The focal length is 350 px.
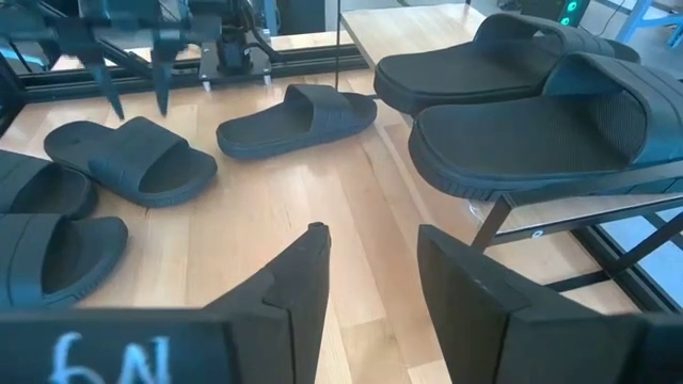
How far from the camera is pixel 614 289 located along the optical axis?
354 millimetres

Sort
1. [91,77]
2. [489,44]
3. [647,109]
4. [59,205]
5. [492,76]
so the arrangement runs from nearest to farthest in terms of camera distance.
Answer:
[647,109]
[492,76]
[489,44]
[59,205]
[91,77]

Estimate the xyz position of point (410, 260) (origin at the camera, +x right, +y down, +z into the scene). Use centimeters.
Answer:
(7.7, 7.6, 37.5)

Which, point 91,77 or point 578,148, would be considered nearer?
point 578,148

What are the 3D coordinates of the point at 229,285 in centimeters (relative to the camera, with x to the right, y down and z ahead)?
(-11.2, 9.6, 35.1)

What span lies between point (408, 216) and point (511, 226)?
0.20 meters

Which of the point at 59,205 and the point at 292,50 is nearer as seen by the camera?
the point at 59,205

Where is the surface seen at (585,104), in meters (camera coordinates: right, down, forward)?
(0.199, -0.071, 0.277)

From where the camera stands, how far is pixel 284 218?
414 mm

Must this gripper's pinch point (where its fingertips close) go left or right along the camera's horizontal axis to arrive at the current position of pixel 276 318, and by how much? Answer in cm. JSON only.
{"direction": "left", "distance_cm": 2.1}

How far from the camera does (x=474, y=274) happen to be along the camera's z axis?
73 mm

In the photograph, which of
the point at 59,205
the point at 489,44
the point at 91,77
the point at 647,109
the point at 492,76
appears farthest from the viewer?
the point at 91,77

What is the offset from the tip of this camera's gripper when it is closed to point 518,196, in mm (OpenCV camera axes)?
(92, -15, 89)

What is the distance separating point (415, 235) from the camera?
40.0 cm

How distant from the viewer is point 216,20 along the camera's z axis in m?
0.35

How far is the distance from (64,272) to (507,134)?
40.9 centimetres

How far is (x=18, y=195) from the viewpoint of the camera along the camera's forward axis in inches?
14.77

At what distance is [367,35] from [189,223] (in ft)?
1.04

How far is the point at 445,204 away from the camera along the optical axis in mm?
435

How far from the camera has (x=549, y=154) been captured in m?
0.23

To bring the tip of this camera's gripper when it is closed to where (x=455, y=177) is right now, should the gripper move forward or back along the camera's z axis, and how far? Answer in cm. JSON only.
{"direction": "forward", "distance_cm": 10.6}

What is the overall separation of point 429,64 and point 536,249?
9.52 inches

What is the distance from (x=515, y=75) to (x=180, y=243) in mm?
380

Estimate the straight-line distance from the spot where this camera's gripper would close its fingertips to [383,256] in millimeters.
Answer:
276

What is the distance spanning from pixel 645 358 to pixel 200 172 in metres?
0.45

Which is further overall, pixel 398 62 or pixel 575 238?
pixel 575 238

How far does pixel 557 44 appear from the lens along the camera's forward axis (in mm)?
290
